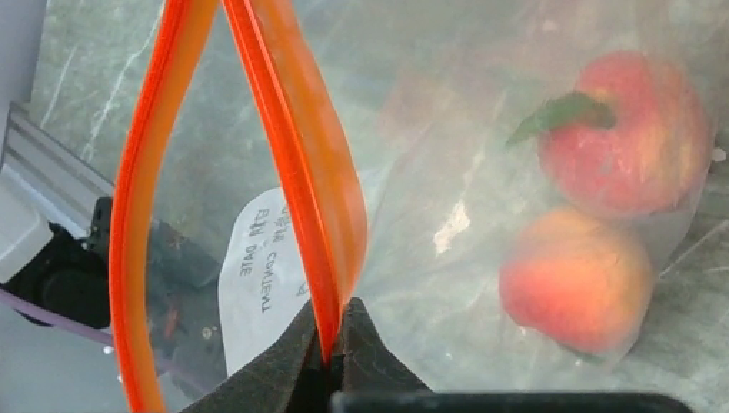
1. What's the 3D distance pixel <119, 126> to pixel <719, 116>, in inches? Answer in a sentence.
The actual distance between pixel <119, 126> and pixel <719, 116> is close to 19.1 in.
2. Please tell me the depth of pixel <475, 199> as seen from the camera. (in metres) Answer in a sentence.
Along the camera's viewing axis, pixel <475, 199> is 0.378 m out.
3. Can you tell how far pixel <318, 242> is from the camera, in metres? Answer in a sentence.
The z-distance from the camera to pixel <318, 242> is 0.114 m.
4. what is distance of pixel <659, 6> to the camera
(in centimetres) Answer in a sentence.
Measured from the camera, pixel <659, 6> is 31.6 cm away.
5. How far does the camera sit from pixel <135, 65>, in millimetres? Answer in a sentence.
Seen from the camera, pixel <135, 65> lies at a depth of 558 mm.
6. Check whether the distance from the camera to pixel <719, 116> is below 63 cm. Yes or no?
yes
